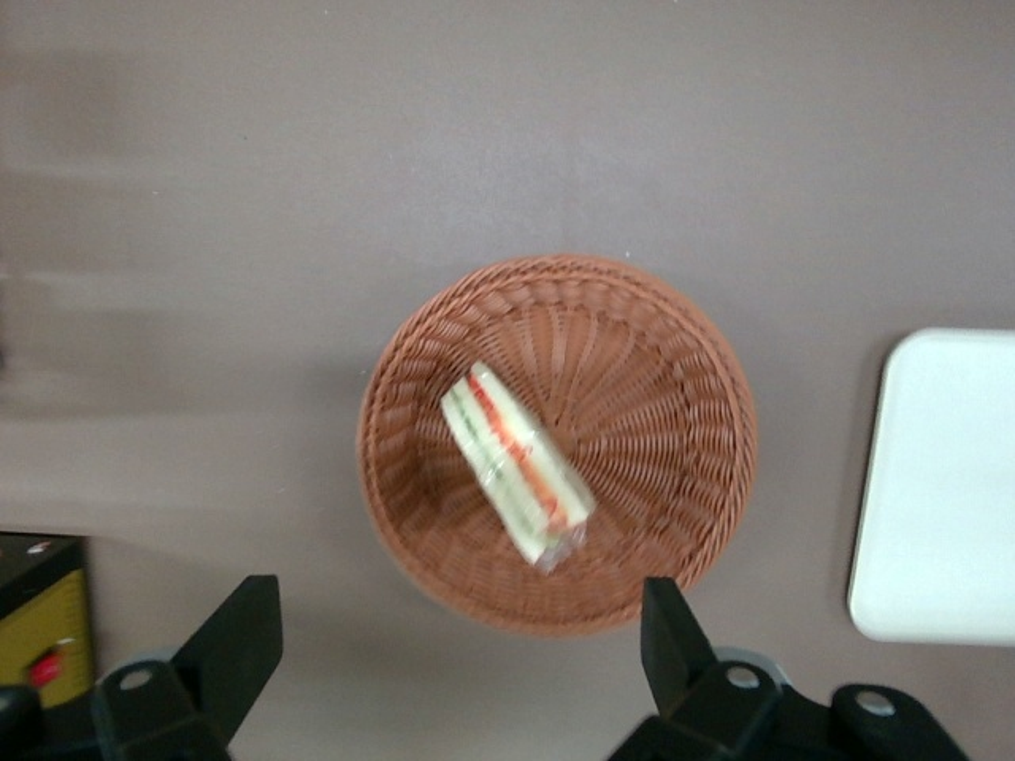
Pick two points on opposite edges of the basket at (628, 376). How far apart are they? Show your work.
Physical size ~ 29.2 cm
Opposite edges: (384, 542), (728, 345)
Size in pixels = sqrt((728 - 384)**2 + (542 - 345)**2) = 396 px
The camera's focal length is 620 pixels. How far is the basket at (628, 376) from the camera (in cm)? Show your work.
Distance = focal length * physical size / size in pixels = 620 * 29.2 / 396 = 45.7 cm
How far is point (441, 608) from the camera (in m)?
0.536
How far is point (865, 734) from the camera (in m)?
0.089
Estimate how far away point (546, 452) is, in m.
0.412
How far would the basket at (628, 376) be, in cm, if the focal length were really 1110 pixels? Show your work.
Distance = focal length * physical size / size in pixels = 1110 * 29.2 / 396 = 81.8 cm
